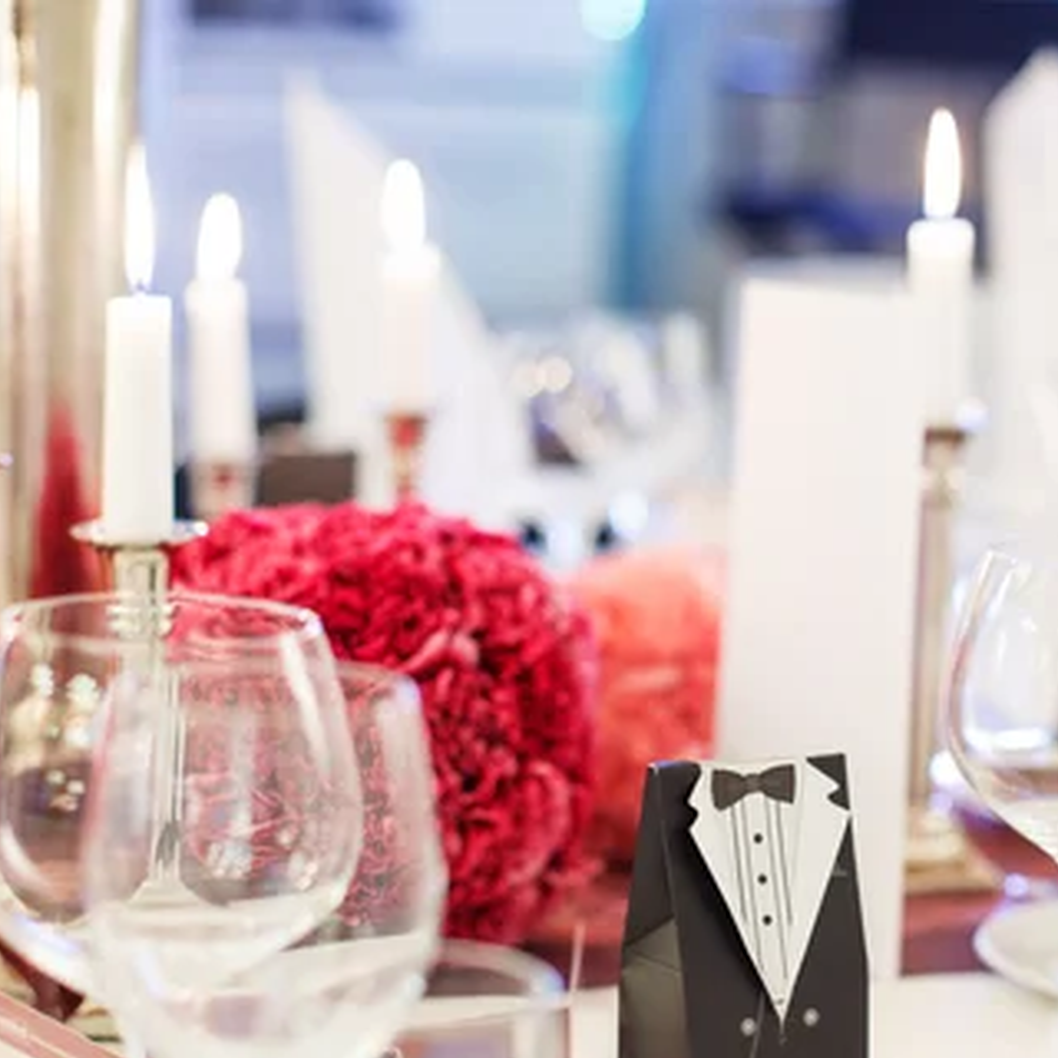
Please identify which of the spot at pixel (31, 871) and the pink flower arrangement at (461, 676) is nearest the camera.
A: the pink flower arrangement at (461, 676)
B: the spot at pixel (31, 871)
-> B
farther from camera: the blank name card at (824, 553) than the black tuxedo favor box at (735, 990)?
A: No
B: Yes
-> B
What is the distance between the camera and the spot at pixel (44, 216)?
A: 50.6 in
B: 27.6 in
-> A
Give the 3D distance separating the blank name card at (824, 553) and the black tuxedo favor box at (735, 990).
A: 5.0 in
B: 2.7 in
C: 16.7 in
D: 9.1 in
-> D
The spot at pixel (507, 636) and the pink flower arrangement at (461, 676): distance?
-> 0.8 in
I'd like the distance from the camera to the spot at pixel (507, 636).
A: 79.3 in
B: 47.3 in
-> B
